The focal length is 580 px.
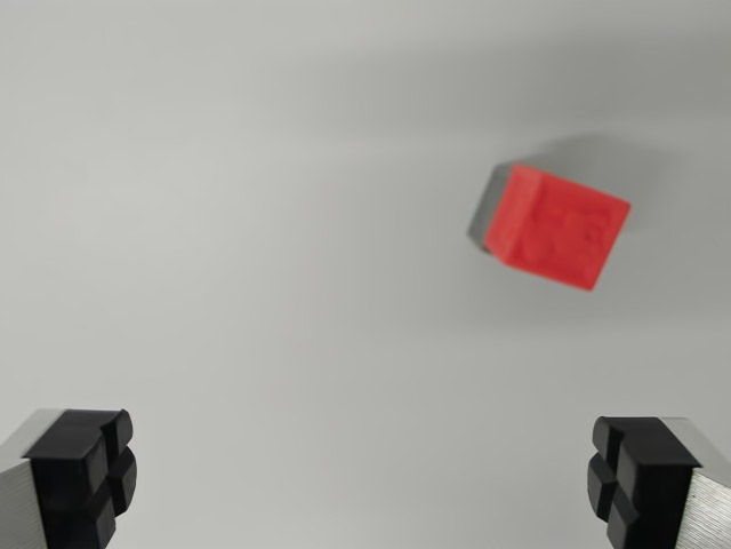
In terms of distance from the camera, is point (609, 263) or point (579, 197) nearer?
point (579, 197)

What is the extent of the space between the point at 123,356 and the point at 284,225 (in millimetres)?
164

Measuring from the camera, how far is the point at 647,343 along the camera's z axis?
0.458 metres

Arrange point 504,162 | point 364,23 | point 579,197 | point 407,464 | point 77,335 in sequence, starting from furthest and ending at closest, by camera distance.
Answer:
point 407,464 > point 77,335 > point 504,162 > point 364,23 > point 579,197

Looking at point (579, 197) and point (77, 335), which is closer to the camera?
point (579, 197)

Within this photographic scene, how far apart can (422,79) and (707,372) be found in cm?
32.1

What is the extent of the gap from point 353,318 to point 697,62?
0.994 feet

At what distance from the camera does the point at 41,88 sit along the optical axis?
15.72 inches

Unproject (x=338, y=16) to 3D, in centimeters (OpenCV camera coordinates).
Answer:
(-2.4, -17.4, 39.0)

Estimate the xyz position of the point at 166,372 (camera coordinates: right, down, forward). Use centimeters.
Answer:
(-16.4, 7.5, 45.7)

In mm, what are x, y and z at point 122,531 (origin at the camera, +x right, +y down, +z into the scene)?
(-214, 216, 494)

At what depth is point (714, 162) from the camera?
1.381ft

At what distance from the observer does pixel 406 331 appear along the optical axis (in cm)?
45.2

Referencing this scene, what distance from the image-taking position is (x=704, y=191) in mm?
426

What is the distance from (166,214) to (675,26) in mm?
379

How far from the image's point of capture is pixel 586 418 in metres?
0.474

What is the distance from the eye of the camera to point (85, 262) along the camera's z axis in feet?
1.417

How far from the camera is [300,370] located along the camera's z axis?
45.9 centimetres

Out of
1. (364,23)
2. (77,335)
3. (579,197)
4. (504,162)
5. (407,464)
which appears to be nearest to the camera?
(579,197)

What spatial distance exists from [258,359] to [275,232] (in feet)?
0.338

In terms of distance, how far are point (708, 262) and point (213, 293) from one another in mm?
376

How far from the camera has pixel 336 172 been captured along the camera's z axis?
1.370 feet

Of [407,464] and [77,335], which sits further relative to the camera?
[407,464]
